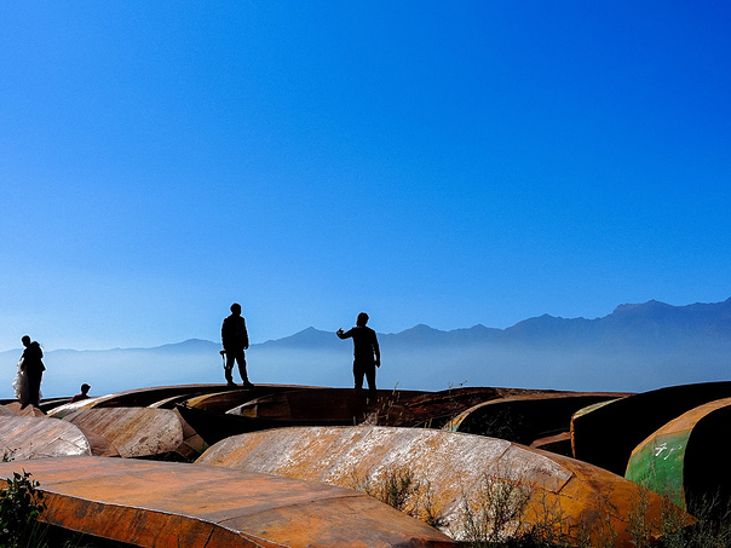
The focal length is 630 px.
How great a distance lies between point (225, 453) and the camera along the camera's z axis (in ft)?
18.1

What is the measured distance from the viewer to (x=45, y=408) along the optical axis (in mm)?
16105

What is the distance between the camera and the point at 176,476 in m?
3.54

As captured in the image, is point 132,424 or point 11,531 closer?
point 11,531

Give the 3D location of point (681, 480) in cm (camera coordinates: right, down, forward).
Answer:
(235, 154, 472)

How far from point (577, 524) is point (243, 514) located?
6.17ft

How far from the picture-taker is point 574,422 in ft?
20.9

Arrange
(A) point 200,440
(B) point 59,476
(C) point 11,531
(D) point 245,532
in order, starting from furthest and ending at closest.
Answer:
1. (A) point 200,440
2. (B) point 59,476
3. (C) point 11,531
4. (D) point 245,532

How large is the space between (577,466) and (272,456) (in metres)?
2.39

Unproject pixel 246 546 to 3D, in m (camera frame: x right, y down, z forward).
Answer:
(-0.46, 1.04, 2.39)

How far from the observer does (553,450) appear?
23.0ft

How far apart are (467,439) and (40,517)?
267 cm

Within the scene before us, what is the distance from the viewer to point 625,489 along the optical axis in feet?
12.4

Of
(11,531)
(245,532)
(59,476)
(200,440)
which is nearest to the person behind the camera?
(245,532)

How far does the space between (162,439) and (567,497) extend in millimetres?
6254

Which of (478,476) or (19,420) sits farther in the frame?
(19,420)

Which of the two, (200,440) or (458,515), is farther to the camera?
(200,440)

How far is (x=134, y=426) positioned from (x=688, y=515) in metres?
7.68

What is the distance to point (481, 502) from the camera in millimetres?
3649

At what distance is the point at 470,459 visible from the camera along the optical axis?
13.6 ft

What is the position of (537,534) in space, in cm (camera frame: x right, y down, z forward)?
(91, 138, 336)

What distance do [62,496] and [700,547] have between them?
11.0ft

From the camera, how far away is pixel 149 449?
8244 millimetres
